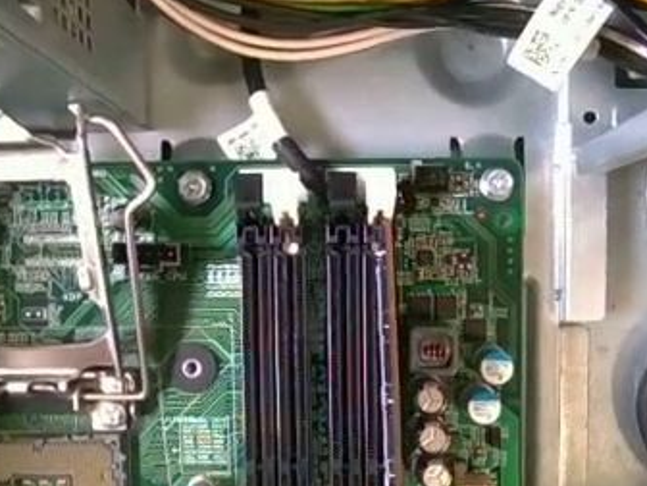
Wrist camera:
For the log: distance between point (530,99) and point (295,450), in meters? 0.104 meters.
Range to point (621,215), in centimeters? 19.5 centimeters.
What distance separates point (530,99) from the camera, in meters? 0.194 meters.
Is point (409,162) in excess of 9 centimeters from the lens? Yes.
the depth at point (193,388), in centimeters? 18.3 centimeters.
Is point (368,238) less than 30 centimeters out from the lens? Yes.
